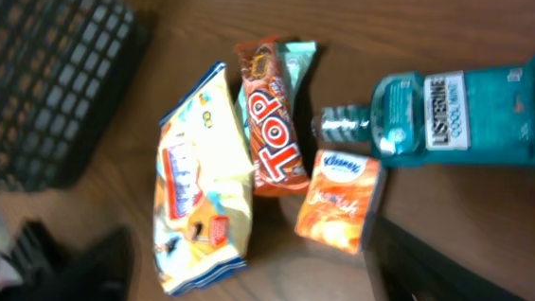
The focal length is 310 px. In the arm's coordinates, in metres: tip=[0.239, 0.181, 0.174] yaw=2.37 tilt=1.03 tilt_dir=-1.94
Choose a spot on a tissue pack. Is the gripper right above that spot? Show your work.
Tissue pack: pixel (340, 200)
Where the gripper would land: (374, 273)
Gap right in the image ~ -0.008 m
Gap up in the image ~ 0.050 m
Image right, in the arm's axes = (cos(yaw), sin(yaw)) = (cos(2.37), sin(2.37)) = (-0.717, 0.697)
Image up, in the arm's axes = (-sin(yaw), cos(yaw)) = (-0.697, -0.717)
Move = gap right * image right + gap up * image up = -0.008 * (-0.717, 0.697) + 0.050 * (-0.697, -0.717) = (-0.029, -0.041) m
Target = tip + move = (0.239, 0.181) + (-0.029, -0.041) = (0.210, 0.140) m
Length of the move = sqrt((-0.029)**2 + (-0.041)**2) = 0.050 m
Lined up (within 0.02 m)? 0.050 >= 0.02, so no
